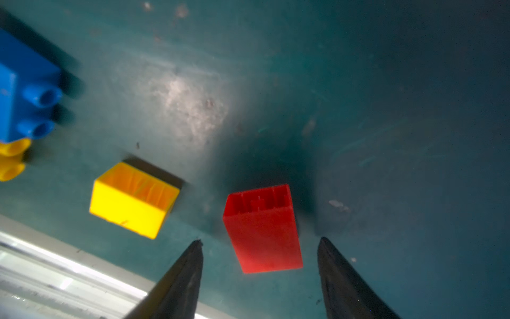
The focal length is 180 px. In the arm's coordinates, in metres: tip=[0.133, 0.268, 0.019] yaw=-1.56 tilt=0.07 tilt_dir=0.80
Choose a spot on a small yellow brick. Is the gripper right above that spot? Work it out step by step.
Small yellow brick: at (132, 198)
Spot straight below the gripper: (253, 251)
Gap right in the picture ≈ -0.054 m
Gap up in the picture ≈ 0.034 m
Picture right, in the arm's axes = (cos(yaw), sin(yaw)) = (cos(-1.56), sin(-1.56)) = (0.011, -1.000)
Picture up, in the arm's axes = (-sin(yaw), cos(yaw)) = (1.000, 0.011)
Move = gap right · picture right + gap up · picture up = -0.054 · (0.011, -1.000) + 0.034 · (1.000, 0.011) = (0.033, 0.054) m
Goal = tip + move = (0.133, 0.268) + (0.033, 0.054) = (0.166, 0.322) m
Length of the move = √(0.033² + 0.054²) = 0.063 m
Lined up (within 0.02 m)? 0.063 ≥ 0.02, so no
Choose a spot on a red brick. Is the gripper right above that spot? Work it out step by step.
Red brick: at (262, 229)
Spot straight below the gripper: (253, 251)
Gap right in the picture ≈ 0.004 m
Gap up in the picture ≈ 0.019 m
Picture right, in the arm's axes = (cos(yaw), sin(yaw)) = (cos(-1.56), sin(-1.56)) = (0.011, -1.000)
Picture up, in the arm's axes = (-sin(yaw), cos(yaw)) = (1.000, 0.011)
Move = gap right · picture right + gap up · picture up = 0.004 · (0.011, -1.000) + 0.019 · (1.000, 0.011) = (0.019, -0.004) m
Goal = tip + move = (0.133, 0.268) + (0.019, -0.004) = (0.152, 0.264) m
Length of the move = √(0.019² + (-0.004)²) = 0.019 m
Lined up (within 0.02 m)? 0.019 < 0.02, so yes
